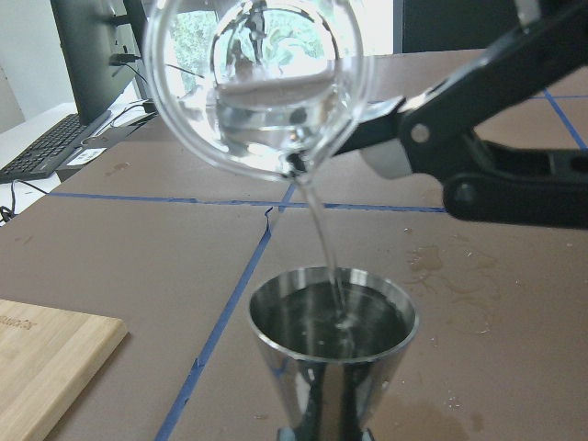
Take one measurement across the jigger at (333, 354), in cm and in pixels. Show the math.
True size: about 3.6 cm
Opposite edges: (262, 354), (402, 354)
Apparent size = 402 - 262 = 140 px
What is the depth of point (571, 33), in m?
0.088
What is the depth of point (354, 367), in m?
0.101
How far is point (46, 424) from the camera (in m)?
0.322
